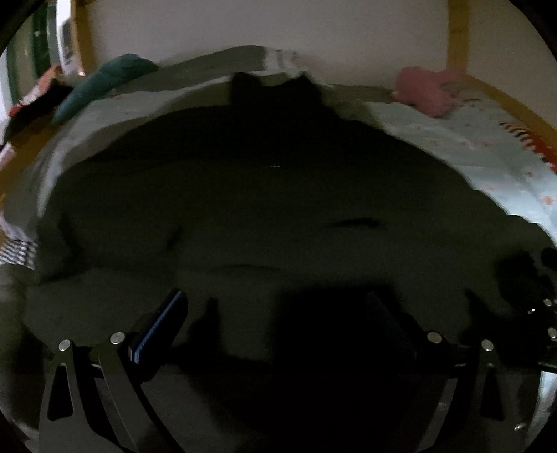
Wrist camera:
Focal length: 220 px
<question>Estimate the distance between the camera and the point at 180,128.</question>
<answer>21.6 cm.</answer>
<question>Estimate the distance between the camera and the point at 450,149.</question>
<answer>40.2 cm.</answer>
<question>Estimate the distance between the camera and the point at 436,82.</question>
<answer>50.4 cm.</answer>
